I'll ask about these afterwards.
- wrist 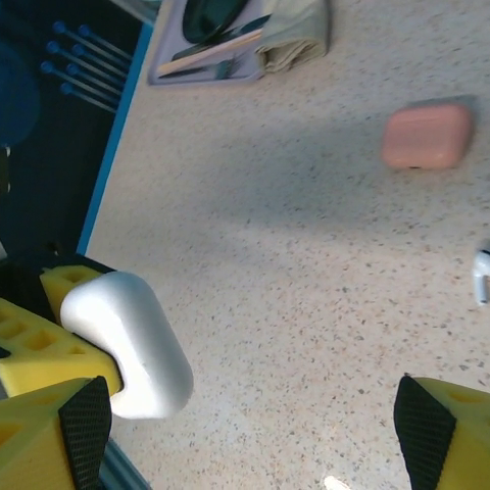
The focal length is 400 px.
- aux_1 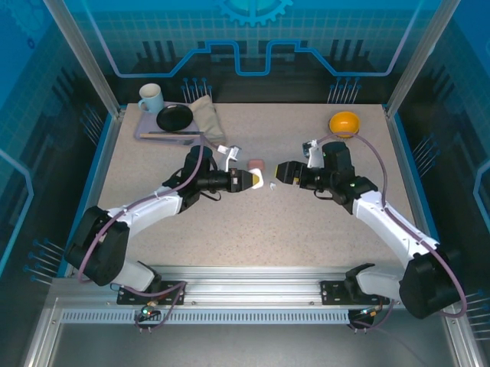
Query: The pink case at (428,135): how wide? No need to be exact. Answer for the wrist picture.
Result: approximately 6 cm
